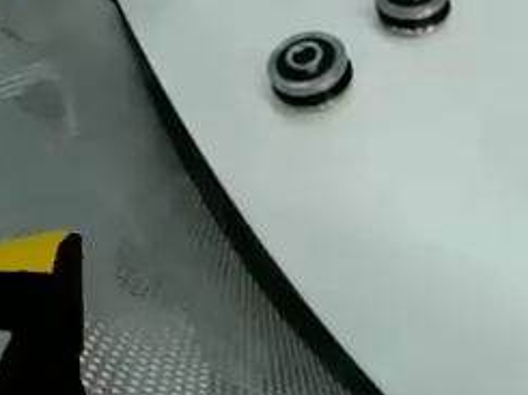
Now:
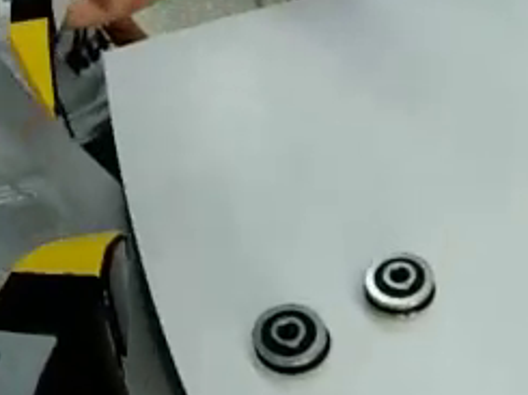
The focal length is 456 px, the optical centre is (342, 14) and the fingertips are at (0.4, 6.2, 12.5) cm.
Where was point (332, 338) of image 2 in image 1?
[352, 60]
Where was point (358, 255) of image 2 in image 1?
out of view
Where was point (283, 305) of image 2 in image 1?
[295, 35]
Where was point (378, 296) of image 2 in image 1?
[391, 10]
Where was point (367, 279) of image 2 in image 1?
out of view
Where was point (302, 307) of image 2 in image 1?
[316, 33]
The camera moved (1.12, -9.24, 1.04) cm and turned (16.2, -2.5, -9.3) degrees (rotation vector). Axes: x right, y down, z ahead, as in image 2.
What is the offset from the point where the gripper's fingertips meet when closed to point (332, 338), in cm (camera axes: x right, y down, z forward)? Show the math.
In image 1: (352, 60)
Lens distortion: too large to triangulate
Depth by eye ≈ 21.9 cm
Right of the camera ≈ -0.6 cm
Down from the camera ≈ 19.0 cm
Offset = (right, down, depth) - fingertips = (-0.6, 19.0, 21.9) - (0.4, 6.2, 12.5) = (-1.0, 12.8, 9.4) cm
Between the fingers? no
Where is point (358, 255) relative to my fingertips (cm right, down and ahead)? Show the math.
In image 1: out of view, so can't triangulate
Depth by eye ≈ 27.9 cm
Right of the camera ≈ 1.1 cm
Down from the camera ≈ 16.4 cm
Offset = (right, down, depth) - fingertips = (1.1, 16.4, 27.9) - (0.4, 6.2, 12.5) = (0.7, 10.2, 15.4) cm
Between the fingers? no
